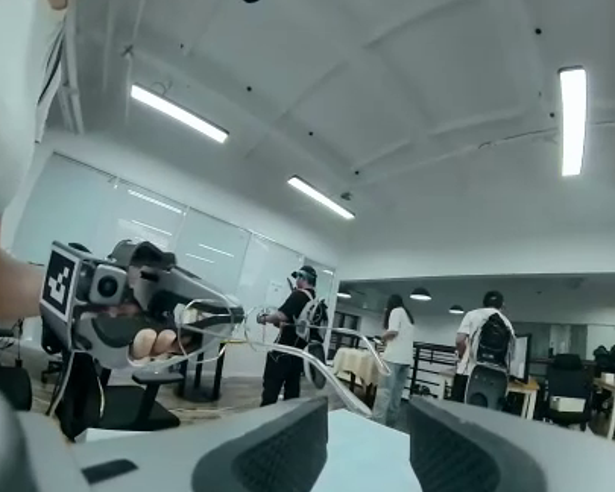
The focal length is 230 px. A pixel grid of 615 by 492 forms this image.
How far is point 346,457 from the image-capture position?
0.40 m

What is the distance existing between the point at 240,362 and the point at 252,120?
13.283ft

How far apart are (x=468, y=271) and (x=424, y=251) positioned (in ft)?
3.02

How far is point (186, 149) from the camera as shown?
3.98m

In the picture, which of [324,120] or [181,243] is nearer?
[324,120]

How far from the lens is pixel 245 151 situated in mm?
4244

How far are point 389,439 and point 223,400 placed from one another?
282.7 cm

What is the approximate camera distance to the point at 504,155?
239.0cm

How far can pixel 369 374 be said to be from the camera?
8.471 feet

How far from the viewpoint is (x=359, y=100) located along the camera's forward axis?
2.83m

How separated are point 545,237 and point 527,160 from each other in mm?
1123

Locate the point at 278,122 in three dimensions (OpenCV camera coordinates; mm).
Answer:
(-493, -1898, 3500)

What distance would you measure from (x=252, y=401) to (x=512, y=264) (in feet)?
13.30

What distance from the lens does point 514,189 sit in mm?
2675

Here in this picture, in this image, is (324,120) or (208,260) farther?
(208,260)

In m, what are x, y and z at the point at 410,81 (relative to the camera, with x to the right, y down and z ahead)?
(1.075, -1.985, 2.291)

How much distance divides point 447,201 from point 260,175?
357.7cm

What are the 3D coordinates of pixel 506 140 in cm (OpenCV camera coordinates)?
(175.8, -109.3, 159.5)

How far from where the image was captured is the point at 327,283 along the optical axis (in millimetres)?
5302

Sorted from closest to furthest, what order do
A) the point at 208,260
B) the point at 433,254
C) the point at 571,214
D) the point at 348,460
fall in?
the point at 348,460, the point at 571,214, the point at 433,254, the point at 208,260

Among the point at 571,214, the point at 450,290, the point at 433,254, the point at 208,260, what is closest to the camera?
the point at 571,214

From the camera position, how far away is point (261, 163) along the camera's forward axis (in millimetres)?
4476

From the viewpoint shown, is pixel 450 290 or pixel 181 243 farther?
pixel 450 290
